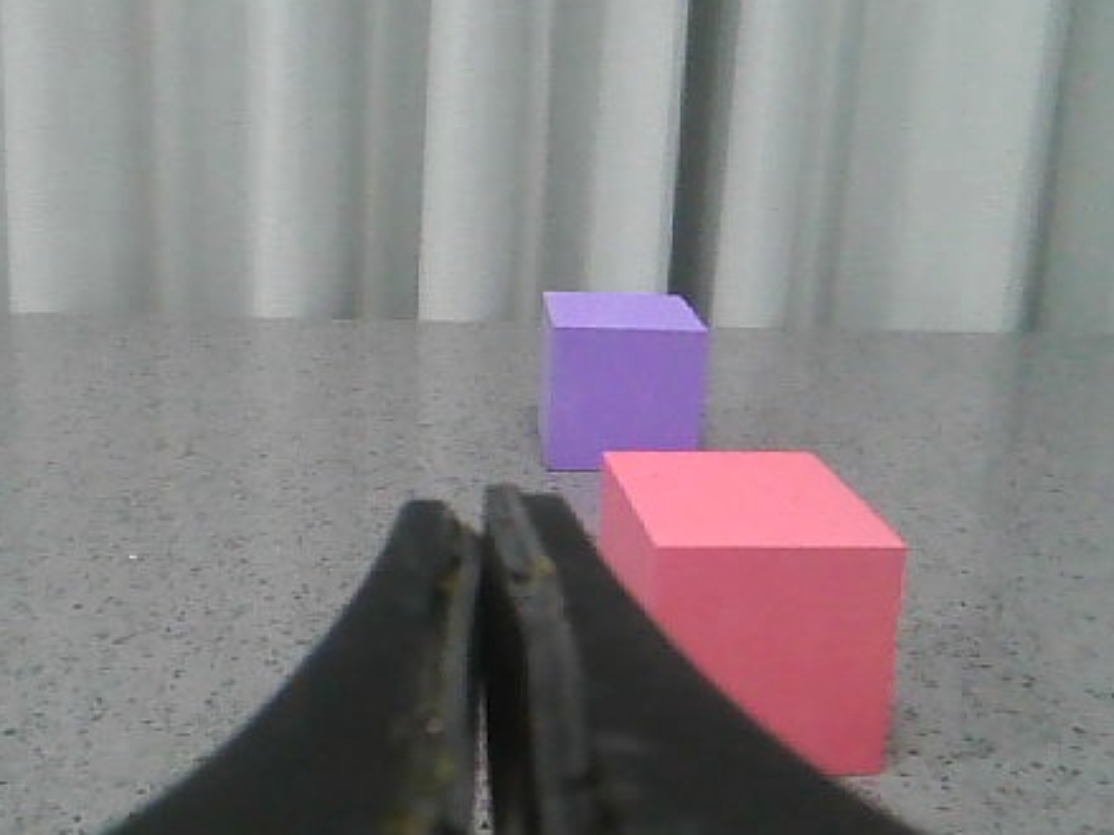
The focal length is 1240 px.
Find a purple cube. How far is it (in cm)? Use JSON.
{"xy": [622, 354], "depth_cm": 48.4}
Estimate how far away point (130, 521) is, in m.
0.43
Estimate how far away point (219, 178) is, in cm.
71.9
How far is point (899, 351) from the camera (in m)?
0.69
